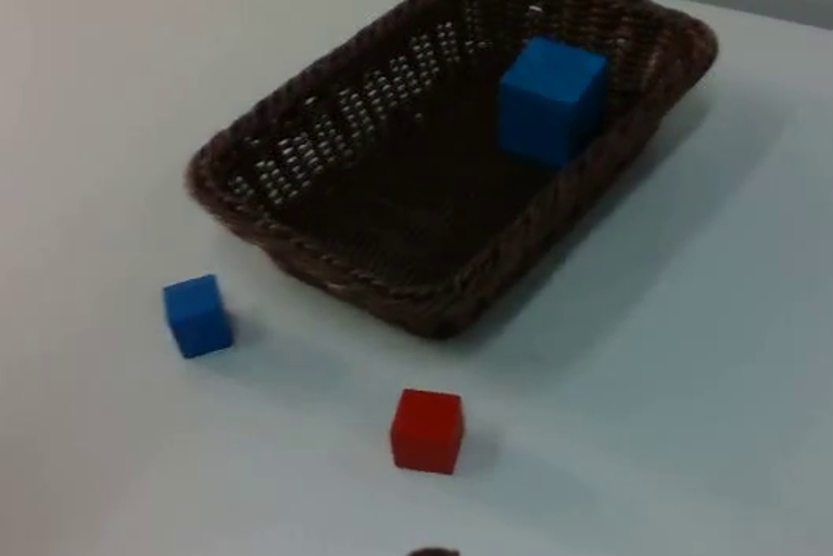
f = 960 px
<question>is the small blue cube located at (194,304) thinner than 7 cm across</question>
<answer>yep</answer>
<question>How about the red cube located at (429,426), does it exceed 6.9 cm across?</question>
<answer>nope</answer>
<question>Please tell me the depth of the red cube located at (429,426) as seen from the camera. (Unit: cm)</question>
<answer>45 cm</answer>
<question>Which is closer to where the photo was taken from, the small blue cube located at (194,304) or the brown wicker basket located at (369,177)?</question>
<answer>the small blue cube</answer>
